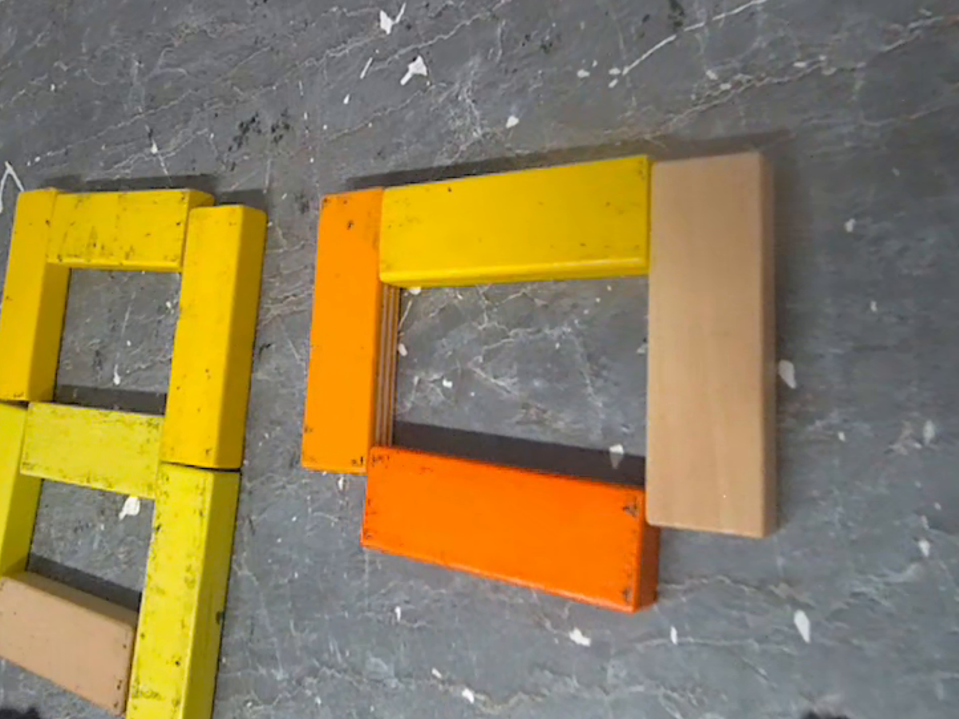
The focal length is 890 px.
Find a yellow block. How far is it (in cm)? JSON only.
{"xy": [531, 225], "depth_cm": 26.3}
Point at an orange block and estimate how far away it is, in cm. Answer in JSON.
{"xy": [531, 529], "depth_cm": 24.6}
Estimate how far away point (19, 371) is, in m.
0.395
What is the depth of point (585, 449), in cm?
25.6
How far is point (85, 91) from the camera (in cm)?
43.1
